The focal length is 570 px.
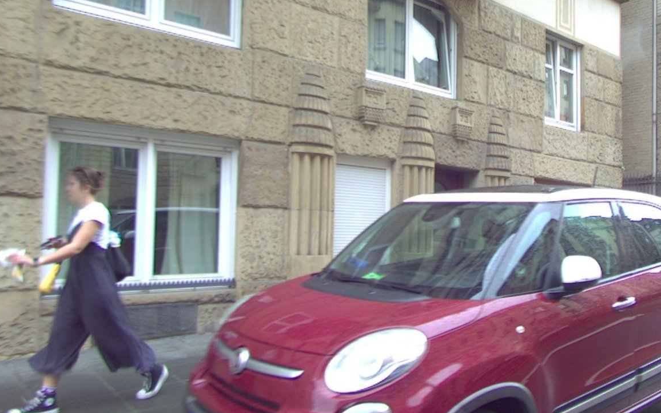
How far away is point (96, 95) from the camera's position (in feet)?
19.6

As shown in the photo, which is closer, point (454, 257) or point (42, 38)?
point (454, 257)

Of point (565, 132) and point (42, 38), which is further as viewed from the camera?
point (565, 132)

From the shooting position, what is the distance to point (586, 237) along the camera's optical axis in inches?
127

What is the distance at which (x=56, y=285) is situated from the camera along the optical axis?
419 centimetres

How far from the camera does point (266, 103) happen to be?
7.03 m

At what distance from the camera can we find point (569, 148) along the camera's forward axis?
10844 mm

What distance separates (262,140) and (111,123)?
167 cm

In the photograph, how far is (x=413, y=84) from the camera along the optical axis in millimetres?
8735

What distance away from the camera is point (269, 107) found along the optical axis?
705 centimetres

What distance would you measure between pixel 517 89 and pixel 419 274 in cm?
677

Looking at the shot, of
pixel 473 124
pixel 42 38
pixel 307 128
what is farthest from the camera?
pixel 473 124

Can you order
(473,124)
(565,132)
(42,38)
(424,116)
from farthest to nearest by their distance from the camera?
(565,132) > (473,124) > (424,116) > (42,38)

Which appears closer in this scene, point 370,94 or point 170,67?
point 170,67

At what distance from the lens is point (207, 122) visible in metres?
6.61

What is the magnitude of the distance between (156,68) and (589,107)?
29.1ft

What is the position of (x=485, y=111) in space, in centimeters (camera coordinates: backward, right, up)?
(-941, 264, 154)

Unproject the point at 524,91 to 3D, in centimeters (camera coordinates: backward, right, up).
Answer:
(-1005, 353, 201)

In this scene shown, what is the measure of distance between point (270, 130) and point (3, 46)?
2746 millimetres

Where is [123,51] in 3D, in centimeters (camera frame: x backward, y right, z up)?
(-612, -212, 154)

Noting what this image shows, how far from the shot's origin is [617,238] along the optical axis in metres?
3.39

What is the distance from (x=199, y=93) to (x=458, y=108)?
4199mm

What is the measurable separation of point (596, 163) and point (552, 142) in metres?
1.63
